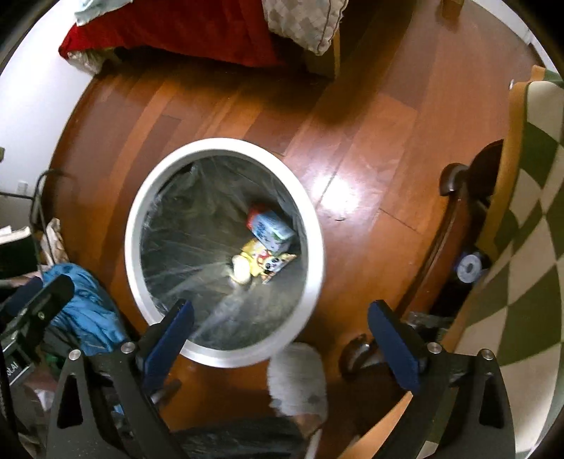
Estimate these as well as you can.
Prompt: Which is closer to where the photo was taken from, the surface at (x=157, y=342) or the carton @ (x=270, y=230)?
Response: Going with the surface at (x=157, y=342).

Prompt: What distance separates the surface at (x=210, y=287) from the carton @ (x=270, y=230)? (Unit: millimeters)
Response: 141 mm or so.

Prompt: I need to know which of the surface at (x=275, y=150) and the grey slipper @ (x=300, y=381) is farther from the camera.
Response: Probably the surface at (x=275, y=150).

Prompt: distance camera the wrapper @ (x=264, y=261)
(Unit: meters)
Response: Somewhere near 0.393 m.

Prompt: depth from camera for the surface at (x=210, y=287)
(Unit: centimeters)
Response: 35.2 cm from the camera.

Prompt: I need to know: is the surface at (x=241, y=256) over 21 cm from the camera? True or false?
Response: True.

